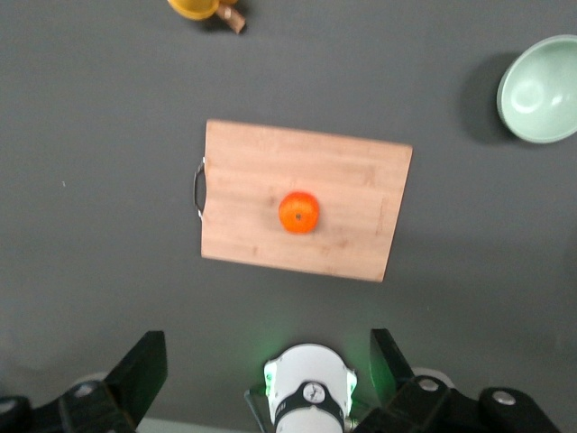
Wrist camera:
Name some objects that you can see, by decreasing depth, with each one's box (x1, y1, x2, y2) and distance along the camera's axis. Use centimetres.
- wooden cutting board: [201, 120, 412, 281], 57.2 cm
- orange fruit: [279, 191, 319, 234], 53.4 cm
- light green bowl: [497, 35, 577, 143], 51.5 cm

